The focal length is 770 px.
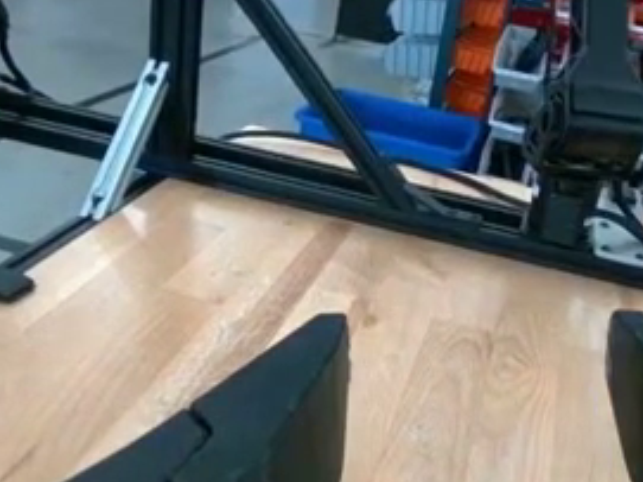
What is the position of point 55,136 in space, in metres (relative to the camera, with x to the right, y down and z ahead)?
(-0.257, -0.103, 0.778)

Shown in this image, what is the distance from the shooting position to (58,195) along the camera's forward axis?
2.89 m

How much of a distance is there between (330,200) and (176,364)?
0.26 metres

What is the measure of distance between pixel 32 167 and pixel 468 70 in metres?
1.72

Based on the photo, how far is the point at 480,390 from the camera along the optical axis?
48.5 centimetres

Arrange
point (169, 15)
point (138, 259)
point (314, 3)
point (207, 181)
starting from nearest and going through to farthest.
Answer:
1. point (138, 259)
2. point (169, 15)
3. point (207, 181)
4. point (314, 3)

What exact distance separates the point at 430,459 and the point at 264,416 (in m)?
0.37

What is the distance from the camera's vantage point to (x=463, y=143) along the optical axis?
7.952ft

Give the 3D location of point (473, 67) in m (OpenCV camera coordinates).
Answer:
(0.571, -0.649, 2.822)

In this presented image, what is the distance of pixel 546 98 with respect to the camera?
2.004ft

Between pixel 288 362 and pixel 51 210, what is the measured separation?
285.0cm

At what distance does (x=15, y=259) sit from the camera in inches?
22.37

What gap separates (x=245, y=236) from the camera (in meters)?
0.65

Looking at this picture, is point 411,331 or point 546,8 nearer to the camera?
point 411,331

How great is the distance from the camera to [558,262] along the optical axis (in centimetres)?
64.4

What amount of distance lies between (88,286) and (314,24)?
4.50m

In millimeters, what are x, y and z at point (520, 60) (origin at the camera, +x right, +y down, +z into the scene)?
(660, -596, 2473)

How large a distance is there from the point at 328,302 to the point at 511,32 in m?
2.13

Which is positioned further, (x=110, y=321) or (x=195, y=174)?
(x=195, y=174)

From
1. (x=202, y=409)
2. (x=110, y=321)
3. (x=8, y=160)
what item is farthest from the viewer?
(x=8, y=160)

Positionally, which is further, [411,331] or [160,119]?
[160,119]

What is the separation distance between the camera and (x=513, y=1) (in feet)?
8.15

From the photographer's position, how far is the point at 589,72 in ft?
1.93
